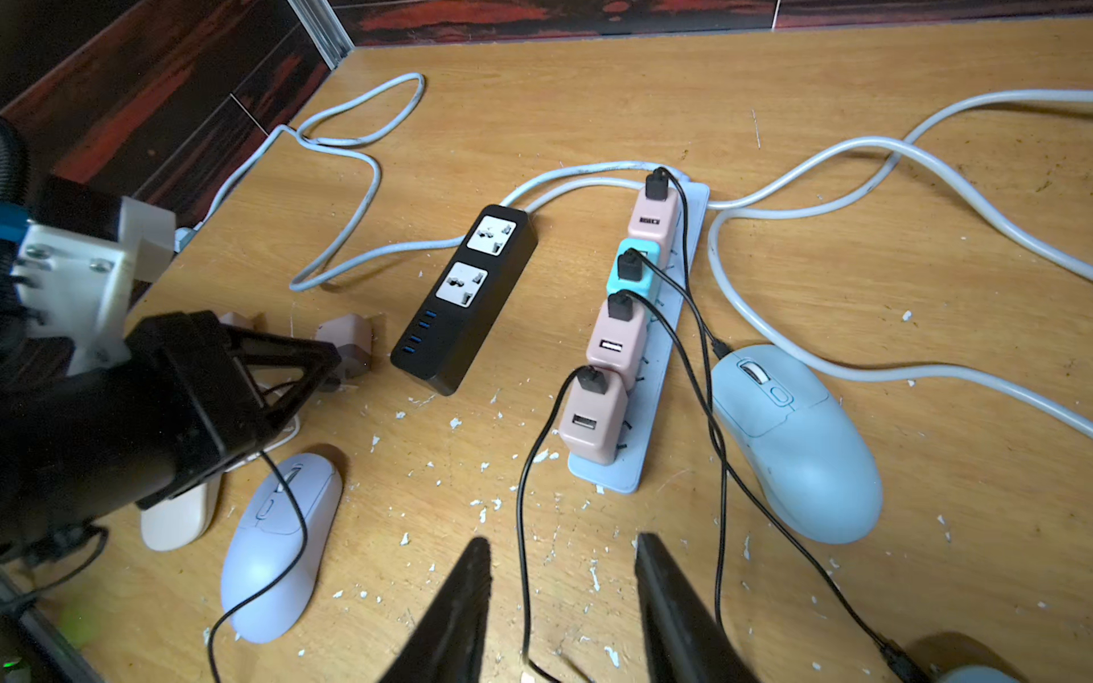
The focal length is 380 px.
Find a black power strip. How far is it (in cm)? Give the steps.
Pixel: (434, 352)
Opposite edges: (419, 378), (516, 209)
Apparent span = √((516 − 419)² + (378 − 209)²) = 195 px
Real span ≈ 15.6 cm
Depth = focal length × real span ÷ apparent span = 380 × 15.6 ÷ 195 = 30.4 cm
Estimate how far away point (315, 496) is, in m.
0.265
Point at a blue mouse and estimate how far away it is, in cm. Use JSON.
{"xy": [806, 451], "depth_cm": 20.1}
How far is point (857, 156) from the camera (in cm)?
31.7
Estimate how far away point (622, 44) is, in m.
0.462
